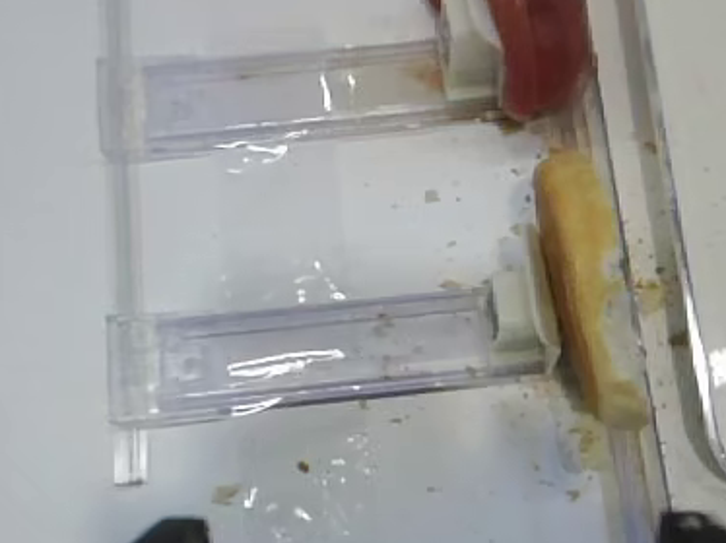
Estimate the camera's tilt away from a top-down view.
20 deg.

